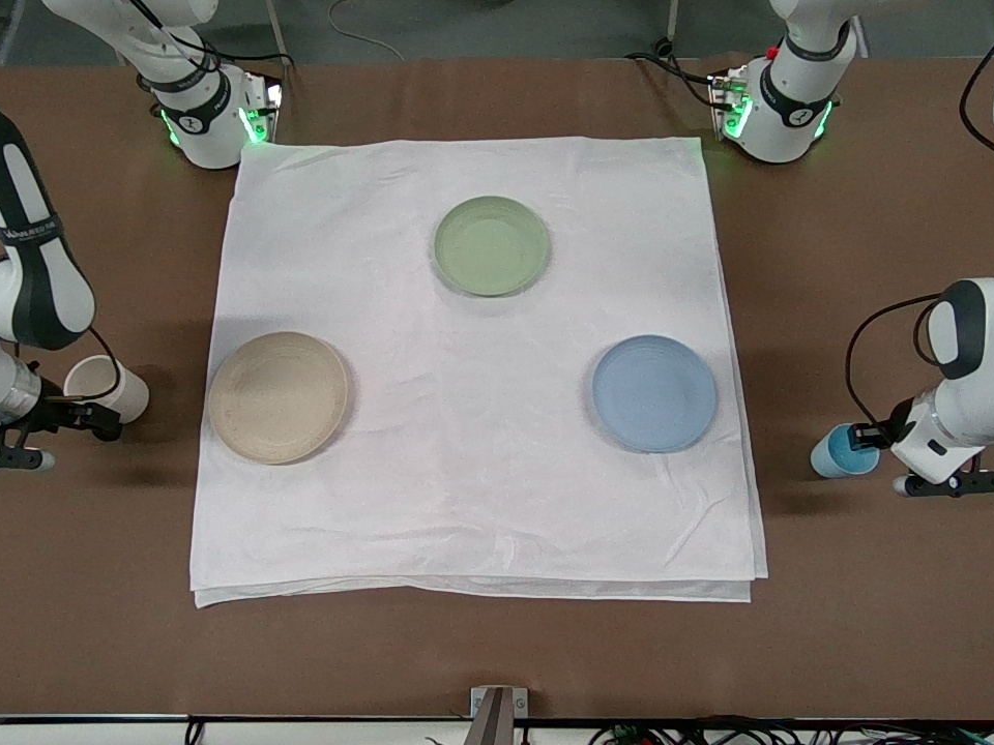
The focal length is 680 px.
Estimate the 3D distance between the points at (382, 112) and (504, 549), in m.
0.87
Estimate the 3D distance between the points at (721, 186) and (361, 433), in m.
0.79
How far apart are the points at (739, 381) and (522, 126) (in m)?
0.62
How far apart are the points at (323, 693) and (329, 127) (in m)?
1.00
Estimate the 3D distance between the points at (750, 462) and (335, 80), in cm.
106.7
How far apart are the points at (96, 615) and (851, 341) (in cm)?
127.2
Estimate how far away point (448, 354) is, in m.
1.15
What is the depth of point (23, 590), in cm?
103.0
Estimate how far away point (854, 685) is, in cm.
96.2
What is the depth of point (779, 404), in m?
1.11
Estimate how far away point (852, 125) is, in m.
1.30
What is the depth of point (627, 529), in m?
1.04
